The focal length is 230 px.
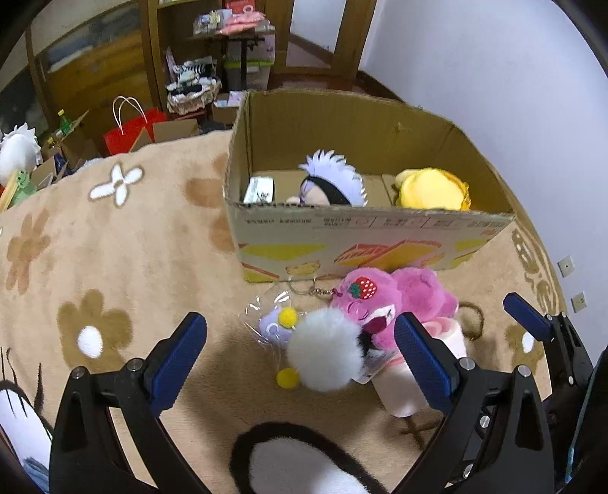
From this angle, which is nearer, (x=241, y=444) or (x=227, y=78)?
(x=241, y=444)

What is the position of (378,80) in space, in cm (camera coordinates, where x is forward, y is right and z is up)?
(148.0, 63.0, 136.8)

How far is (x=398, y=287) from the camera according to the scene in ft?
0.560

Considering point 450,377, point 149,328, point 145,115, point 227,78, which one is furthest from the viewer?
point 227,78

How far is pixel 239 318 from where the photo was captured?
18.7 cm

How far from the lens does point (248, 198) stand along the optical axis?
0.534 feet

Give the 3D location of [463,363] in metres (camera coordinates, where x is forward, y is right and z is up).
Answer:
(0.064, 0.060, -0.042)

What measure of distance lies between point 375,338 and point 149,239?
0.767ft

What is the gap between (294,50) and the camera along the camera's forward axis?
135.0 cm

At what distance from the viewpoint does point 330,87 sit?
4.840ft

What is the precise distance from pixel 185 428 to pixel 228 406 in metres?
0.046

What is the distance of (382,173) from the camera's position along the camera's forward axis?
0.284m

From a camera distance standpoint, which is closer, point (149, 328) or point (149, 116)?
point (149, 328)

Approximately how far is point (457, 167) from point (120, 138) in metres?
0.853

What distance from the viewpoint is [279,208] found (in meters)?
0.113

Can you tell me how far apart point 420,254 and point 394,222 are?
72 mm

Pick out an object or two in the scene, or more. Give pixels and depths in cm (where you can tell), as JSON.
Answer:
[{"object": "wall", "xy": [494, 76]}, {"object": "pink bear plush", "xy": [403, 300], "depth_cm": 16.6}, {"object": "clear bag", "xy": [272, 323]}, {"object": "blanket", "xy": [114, 266], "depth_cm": 19.0}, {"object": "cardboard box", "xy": [380, 232], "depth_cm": 14.3}, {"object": "white-haired doll", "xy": [331, 186], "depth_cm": 19.4}]

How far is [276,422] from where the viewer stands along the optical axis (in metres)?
0.148
